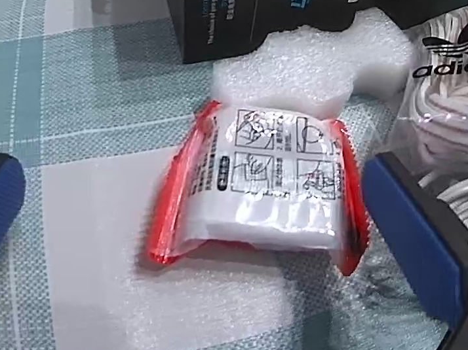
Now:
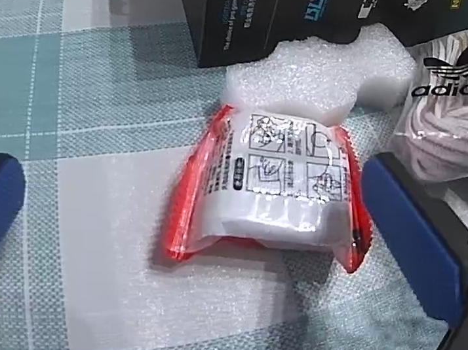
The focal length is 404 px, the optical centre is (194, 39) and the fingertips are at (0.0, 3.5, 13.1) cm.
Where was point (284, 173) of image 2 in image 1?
[272, 171]
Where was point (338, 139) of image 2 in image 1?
[332, 133]
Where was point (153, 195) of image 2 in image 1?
[139, 198]
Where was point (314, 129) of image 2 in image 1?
[305, 123]
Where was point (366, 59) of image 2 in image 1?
[360, 46]
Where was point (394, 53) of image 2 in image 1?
[391, 38]
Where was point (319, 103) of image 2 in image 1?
[312, 95]
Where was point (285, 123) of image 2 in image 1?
[274, 117]
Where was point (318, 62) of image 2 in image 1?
[310, 52]
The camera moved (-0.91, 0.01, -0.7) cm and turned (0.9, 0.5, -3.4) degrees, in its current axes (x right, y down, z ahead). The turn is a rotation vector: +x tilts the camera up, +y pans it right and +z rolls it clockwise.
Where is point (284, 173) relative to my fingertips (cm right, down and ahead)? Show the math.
Match in image 1: (272, 171)
Lens distortion: too large to triangulate
Depth by eye ≈ 12.3 cm
Right of the camera ≈ 2.9 cm
Down from the camera ≈ 4.3 cm
From the fingertips = (right, down, depth) − fingertips = (2.9, 4.3, 12.3) − (0.0, 3.5, 13.1) = (2.9, 0.8, -0.8) cm
Is that point where the fingertips would close? maybe
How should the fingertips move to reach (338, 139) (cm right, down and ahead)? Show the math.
Match in image 1: (332, 133)
Lens distortion: too large to triangulate
Depth by eye ≈ 14.0 cm
Right of the camera ≈ 5.4 cm
Down from the camera ≈ 3.7 cm
From the fingertips = (right, down, depth) − fingertips = (5.4, 3.7, 14.0) − (0.0, 3.5, 13.1) = (5.4, 0.2, 0.9) cm
Is that point where the fingertips would close? no
